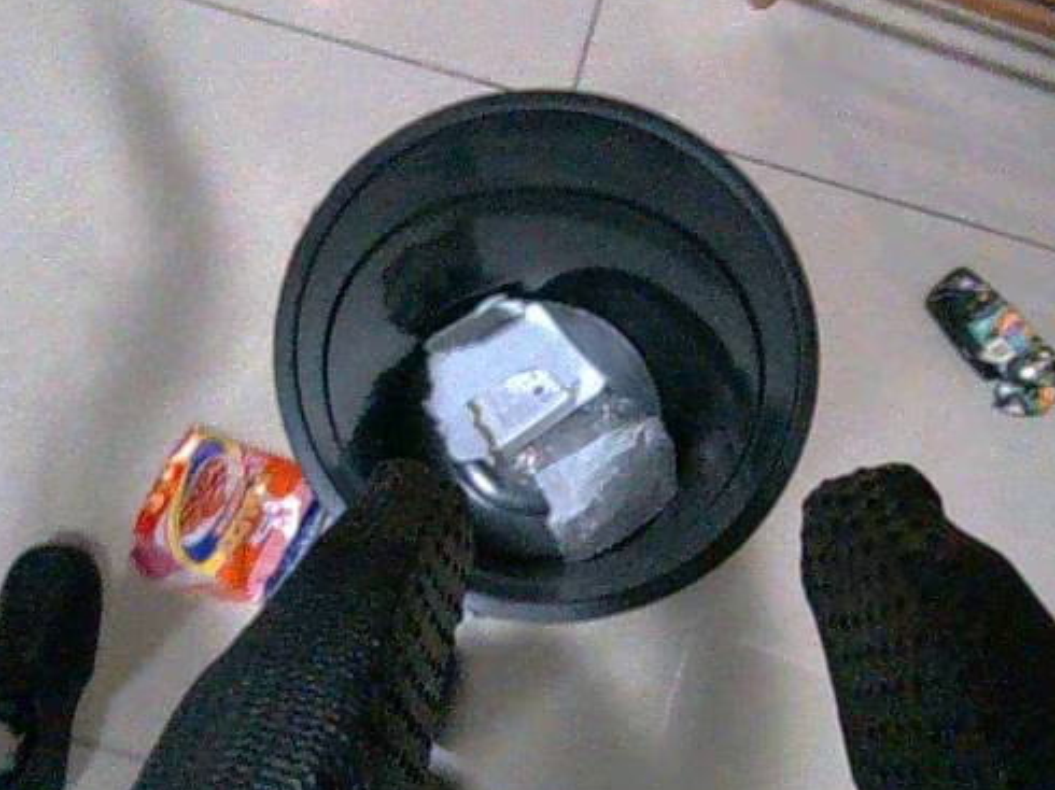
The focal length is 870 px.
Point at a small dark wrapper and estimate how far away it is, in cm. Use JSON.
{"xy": [997, 341], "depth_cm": 65.9}
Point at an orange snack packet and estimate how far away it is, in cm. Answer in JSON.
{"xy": [216, 513], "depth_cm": 59.4}
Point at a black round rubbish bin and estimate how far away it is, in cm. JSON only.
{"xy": [537, 205], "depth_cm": 49.4}
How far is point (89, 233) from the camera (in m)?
0.631
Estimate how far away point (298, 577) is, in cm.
7.4
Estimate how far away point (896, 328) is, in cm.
65.9
